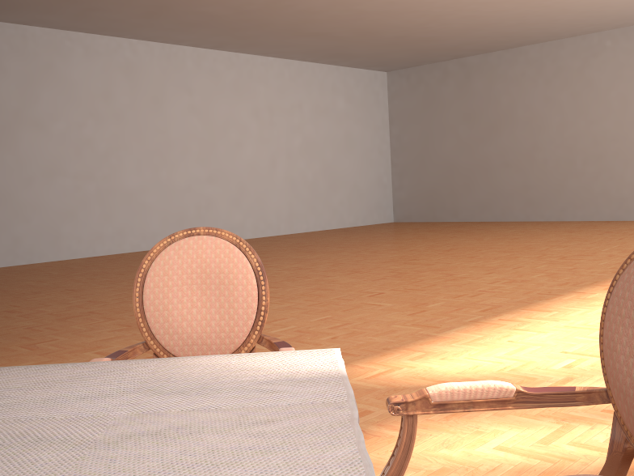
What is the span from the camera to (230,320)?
79.0 inches

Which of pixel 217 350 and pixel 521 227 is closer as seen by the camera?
pixel 217 350

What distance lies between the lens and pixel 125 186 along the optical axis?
43.8 ft

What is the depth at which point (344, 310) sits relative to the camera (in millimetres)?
5973

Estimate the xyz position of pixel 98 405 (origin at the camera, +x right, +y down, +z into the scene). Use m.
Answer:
(-0.37, 0.28, 1.22)

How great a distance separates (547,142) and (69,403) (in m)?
16.1

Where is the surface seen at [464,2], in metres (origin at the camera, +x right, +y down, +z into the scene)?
(2.47, -3.95, 11.95)

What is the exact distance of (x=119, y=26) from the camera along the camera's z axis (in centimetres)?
1235

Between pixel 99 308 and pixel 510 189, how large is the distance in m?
12.2

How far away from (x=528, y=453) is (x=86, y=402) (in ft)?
6.37

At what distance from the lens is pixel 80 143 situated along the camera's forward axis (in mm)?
12678

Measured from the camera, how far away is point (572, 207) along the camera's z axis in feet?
52.1

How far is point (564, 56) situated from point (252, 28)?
709cm

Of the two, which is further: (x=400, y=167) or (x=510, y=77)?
(x=400, y=167)

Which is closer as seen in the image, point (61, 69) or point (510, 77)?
point (61, 69)

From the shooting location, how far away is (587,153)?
1554cm

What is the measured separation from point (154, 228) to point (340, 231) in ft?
15.2

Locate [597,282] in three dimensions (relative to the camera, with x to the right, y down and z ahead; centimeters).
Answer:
(263, 42, 677)

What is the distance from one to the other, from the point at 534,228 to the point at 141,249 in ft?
25.2

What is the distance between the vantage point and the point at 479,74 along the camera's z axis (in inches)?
675

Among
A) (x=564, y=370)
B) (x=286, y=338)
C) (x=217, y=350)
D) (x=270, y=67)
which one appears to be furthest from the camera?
(x=270, y=67)

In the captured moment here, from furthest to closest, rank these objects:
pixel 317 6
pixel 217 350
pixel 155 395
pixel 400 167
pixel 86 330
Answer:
pixel 400 167 > pixel 317 6 > pixel 86 330 > pixel 217 350 > pixel 155 395

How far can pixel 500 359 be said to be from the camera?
13.4ft
